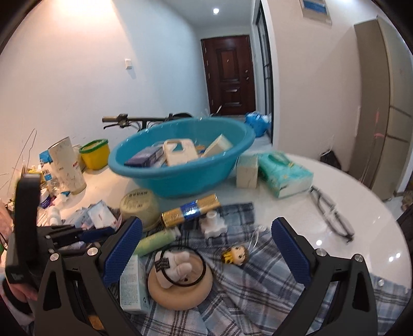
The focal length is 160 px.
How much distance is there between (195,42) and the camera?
103.64 inches

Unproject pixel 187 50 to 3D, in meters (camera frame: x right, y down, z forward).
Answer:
(-0.330, -2.233, 2.257)

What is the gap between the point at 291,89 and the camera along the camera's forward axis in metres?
1.100

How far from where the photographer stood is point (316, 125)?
120.1 centimetres

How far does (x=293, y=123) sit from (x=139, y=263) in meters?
1.525

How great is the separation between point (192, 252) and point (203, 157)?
20.8cm

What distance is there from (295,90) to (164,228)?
1.456 m

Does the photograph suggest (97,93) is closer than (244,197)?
No

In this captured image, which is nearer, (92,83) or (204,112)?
(92,83)

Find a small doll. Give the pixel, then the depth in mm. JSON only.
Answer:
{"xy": [235, 255], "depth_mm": 176}

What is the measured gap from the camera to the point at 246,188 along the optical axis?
0.317 metres

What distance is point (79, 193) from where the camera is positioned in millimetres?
374

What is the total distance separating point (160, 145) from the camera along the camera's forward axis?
38.2cm

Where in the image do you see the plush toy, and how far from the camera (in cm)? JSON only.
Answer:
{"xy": [176, 263], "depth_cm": 15.6}

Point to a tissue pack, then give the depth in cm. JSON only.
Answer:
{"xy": [284, 173], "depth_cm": 27.2}

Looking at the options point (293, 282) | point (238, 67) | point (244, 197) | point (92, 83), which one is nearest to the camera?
point (293, 282)

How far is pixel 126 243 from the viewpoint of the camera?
3.16 inches

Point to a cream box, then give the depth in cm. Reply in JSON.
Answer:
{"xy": [246, 171], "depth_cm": 30.1}

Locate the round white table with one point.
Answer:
(349, 186)

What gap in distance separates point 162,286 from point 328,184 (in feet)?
1.216

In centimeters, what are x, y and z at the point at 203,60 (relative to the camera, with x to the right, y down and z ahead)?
(-6.5, -278.5, 320.8)

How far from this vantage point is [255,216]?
252 millimetres
